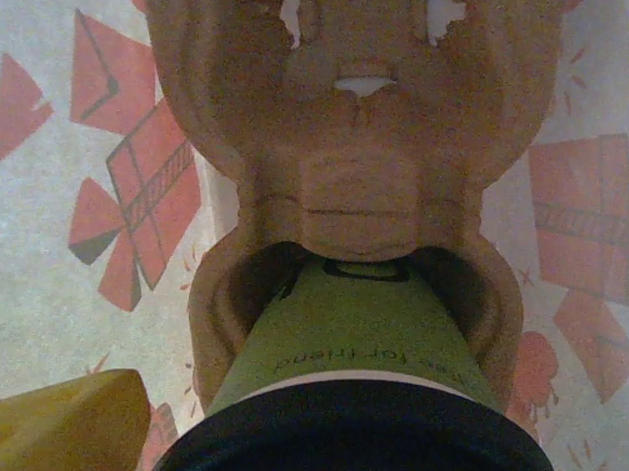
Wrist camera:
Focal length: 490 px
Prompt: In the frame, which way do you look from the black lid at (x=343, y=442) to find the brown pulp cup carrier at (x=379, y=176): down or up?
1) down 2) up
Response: 2

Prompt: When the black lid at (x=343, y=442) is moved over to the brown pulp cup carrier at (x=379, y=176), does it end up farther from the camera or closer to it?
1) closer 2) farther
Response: 2

